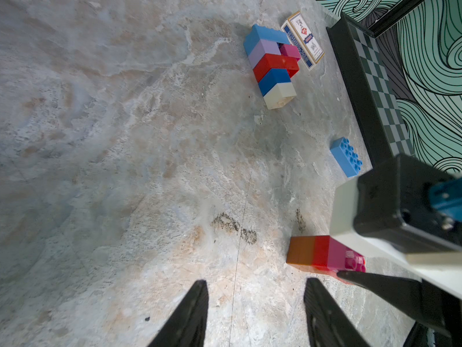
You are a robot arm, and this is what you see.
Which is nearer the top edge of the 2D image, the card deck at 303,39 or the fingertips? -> The card deck at 303,39 is nearer the top of the 2D image than the fingertips.
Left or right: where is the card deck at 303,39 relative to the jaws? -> Going by the photo, right.
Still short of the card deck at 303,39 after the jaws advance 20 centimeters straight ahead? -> yep
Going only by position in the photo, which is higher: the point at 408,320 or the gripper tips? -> The gripper tips are higher in the photo.
